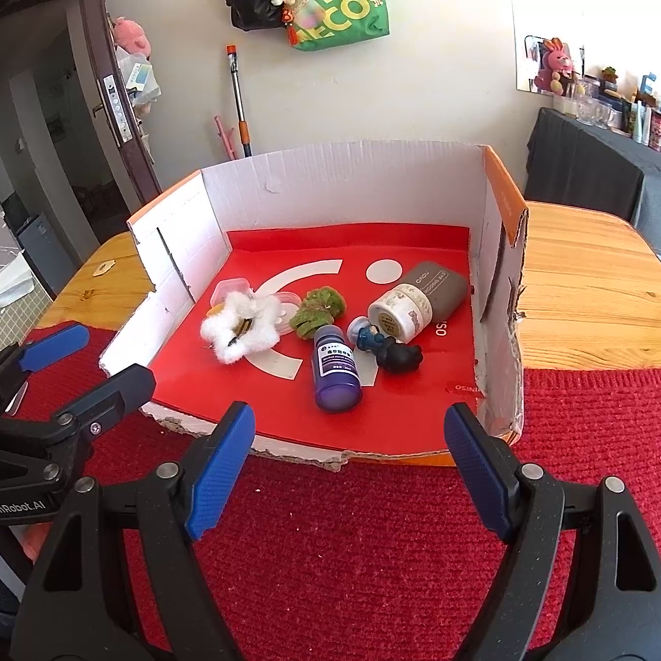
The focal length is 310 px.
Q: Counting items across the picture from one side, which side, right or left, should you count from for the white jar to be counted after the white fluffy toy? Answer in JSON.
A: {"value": "left"}
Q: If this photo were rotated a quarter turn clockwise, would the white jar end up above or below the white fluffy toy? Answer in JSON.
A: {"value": "below"}
